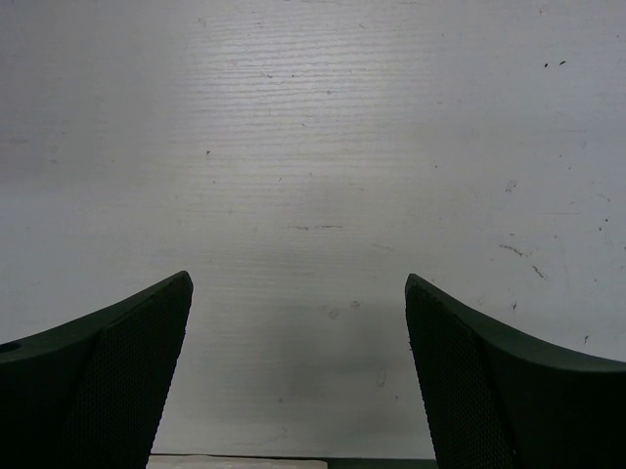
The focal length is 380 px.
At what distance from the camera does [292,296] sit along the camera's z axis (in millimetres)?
245

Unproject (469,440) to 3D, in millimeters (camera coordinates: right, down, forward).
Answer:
(36, 46, 87)

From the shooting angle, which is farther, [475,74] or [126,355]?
[475,74]

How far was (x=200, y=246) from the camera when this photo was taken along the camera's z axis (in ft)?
0.80

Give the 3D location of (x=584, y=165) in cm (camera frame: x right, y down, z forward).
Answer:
(16.4, -4.5, 23.0)

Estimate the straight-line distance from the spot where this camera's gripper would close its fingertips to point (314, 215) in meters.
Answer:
0.10

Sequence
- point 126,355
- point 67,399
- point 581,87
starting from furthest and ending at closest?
point 581,87 > point 126,355 > point 67,399

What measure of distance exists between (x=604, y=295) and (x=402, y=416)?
150 mm

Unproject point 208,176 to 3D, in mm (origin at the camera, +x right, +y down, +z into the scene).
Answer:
(-65, -40, 238)

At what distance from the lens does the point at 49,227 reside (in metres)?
0.24

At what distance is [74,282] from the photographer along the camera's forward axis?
24.9cm

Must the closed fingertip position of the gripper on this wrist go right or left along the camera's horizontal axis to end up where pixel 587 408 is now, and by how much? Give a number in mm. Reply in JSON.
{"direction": "right", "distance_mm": 44}

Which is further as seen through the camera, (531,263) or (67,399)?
(531,263)

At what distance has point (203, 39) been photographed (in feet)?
0.75

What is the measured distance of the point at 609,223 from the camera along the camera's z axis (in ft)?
0.76

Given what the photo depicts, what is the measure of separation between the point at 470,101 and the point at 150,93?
0.20 metres

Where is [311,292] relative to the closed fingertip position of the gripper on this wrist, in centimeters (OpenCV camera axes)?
(0.5, 1.7, 9.5)

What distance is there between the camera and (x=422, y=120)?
230mm

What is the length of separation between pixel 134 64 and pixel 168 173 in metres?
0.07

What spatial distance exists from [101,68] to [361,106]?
161 mm

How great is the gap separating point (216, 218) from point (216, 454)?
0.532ft

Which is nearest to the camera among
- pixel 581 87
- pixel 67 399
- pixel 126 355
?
pixel 67 399

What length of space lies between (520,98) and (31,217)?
31.5 centimetres

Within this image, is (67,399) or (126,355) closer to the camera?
(67,399)

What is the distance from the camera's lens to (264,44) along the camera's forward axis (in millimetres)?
228

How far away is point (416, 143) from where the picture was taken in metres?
0.23

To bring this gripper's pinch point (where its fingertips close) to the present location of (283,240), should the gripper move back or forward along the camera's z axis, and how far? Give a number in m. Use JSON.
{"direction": "forward", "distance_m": 0.092}
